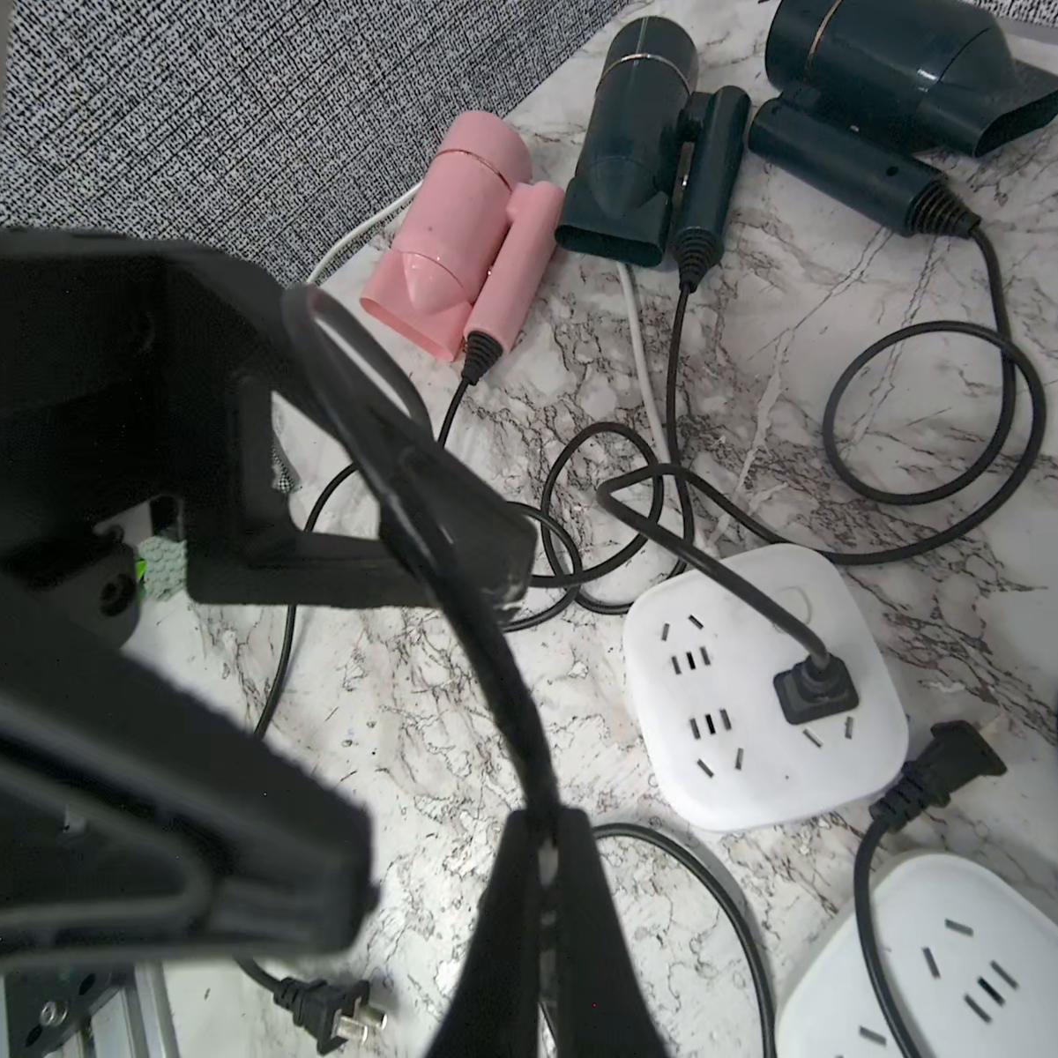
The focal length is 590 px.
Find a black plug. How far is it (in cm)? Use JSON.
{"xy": [957, 758], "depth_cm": 21.3}
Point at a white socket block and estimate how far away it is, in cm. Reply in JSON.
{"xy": [745, 769], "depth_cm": 22.9}
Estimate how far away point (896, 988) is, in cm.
19.0
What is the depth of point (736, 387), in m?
0.34
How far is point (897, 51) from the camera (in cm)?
32.4
